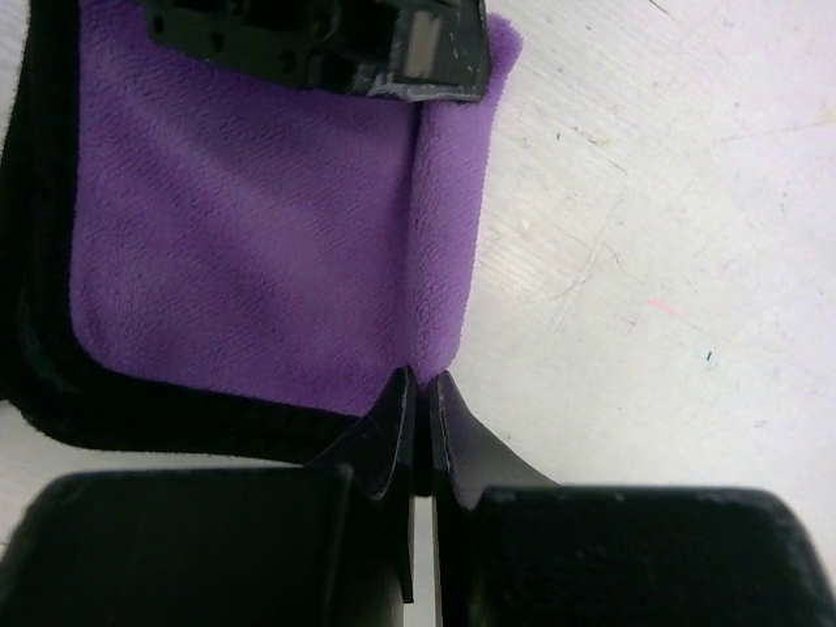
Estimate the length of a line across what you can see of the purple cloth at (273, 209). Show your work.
Physical span ~ 12.4 cm
Opposite edges: (77, 200), (477, 219)
Span in pixels = sqrt((477 - 77)**2 + (219 - 200)**2) = 400 px
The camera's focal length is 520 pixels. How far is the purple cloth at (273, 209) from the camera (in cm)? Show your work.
Depth = focal length * physical span / span in pixels = 520 * 12.4 / 400 = 16.1 cm
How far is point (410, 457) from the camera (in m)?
0.08
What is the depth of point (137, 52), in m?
0.15
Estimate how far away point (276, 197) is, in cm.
16.0
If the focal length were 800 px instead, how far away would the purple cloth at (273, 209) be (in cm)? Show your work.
Depth = focal length * physical span / span in pixels = 800 * 12.4 / 400 = 24.8 cm
